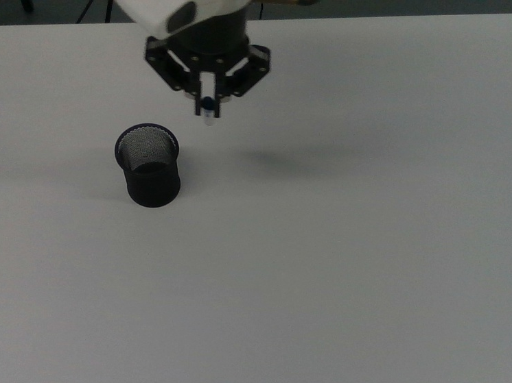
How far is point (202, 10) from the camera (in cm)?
52.1
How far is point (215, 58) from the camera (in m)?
0.62
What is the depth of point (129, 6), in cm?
50.7
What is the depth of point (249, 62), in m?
0.64
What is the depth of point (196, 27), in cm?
55.8
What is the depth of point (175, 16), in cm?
50.7
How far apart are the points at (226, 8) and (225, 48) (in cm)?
5.6
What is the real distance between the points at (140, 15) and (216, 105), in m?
0.20
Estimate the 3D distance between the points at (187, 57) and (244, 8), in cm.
8.3
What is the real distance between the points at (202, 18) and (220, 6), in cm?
2.7
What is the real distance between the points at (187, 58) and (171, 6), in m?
0.12
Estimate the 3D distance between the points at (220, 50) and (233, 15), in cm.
4.0
